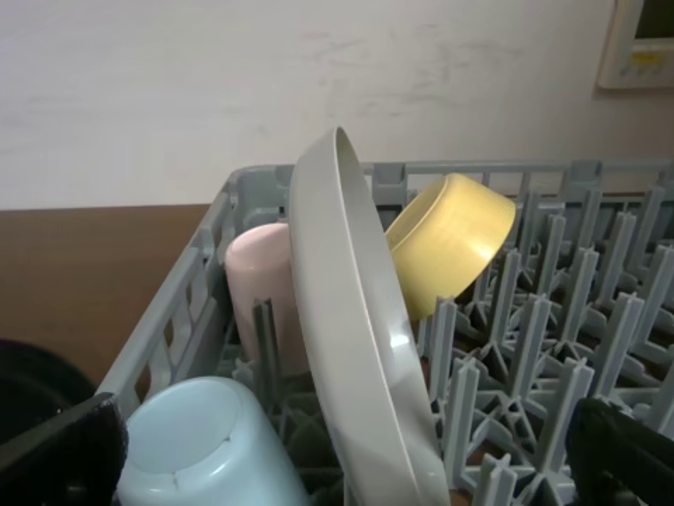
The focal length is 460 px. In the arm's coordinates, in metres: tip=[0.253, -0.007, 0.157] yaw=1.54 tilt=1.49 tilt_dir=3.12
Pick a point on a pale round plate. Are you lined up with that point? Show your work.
Pale round plate: pixel (354, 322)
Where the gripper would land if lowered vertically: below the picture
Offset right in the picture: about 0.004 m
Offset up in the picture: about 0.035 m
Picture right, in the arm's axes = (cos(yaw), sin(yaw)) = (cos(1.54), sin(1.54)) = (0.031, 1.000)
Picture up, in the arm's axes = (-sin(yaw), cos(yaw)) = (-1.000, 0.031)
Move = offset right * picture right + offset up * picture up = 0.004 * (0.031, 1.000) + 0.035 * (-1.000, 0.031) = (-0.035, 0.005) m
Goal = tip + move = (0.253, -0.007) + (-0.035, 0.005) = (0.218, -0.002) m
Distance to move = sqrt((-0.035)^2 + 0.005^2) = 0.035 m
Lined up (within 0.02 m)? 0.035 >= 0.02, so no
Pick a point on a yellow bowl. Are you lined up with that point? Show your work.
Yellow bowl: pixel (448, 232)
Where the gripper would land if lowered vertically: below the picture
Offset right in the picture: about 0.068 m
Offset up in the picture: about 0.202 m
Picture right, in the arm's axes = (cos(yaw), sin(yaw)) = (cos(1.54), sin(1.54)) = (0.031, 1.000)
Picture up, in the arm's axes = (-sin(yaw), cos(yaw)) = (-1.000, 0.031)
Move = offset right * picture right + offset up * picture up = 0.068 * (0.031, 1.000) + 0.202 * (-1.000, 0.031) = (-0.200, 0.074) m
Goal = tip + move = (0.253, -0.007) + (-0.200, 0.074) = (0.053, 0.067) m
Distance to move = sqrt((-0.200)^2 + 0.074^2) = 0.213 m
Lined up (within 0.02 m)? 0.213 >= 0.02, so no
